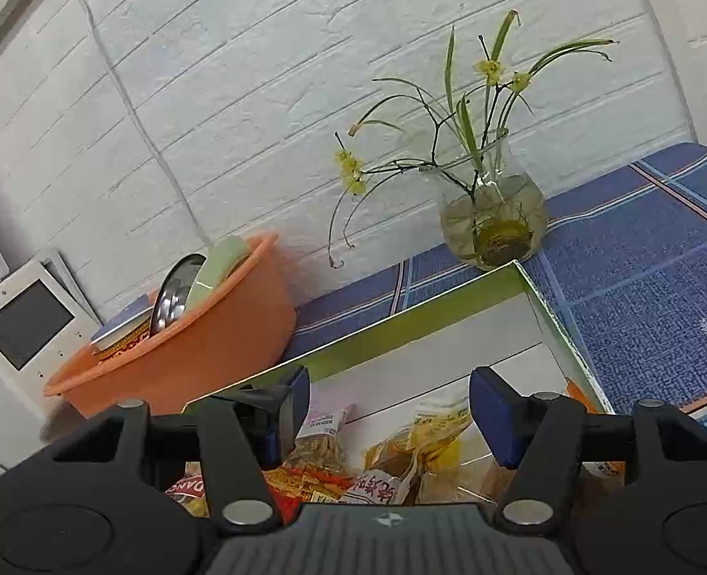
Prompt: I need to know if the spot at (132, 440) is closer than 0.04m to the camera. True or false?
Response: false

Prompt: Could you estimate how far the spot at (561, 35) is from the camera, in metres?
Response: 0.464m

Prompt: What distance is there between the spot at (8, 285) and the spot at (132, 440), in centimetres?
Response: 78.7cm

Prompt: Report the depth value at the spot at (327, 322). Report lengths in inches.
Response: 22.5in

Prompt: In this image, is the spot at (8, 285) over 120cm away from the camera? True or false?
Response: false

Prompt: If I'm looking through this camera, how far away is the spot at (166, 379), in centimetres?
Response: 43.9cm

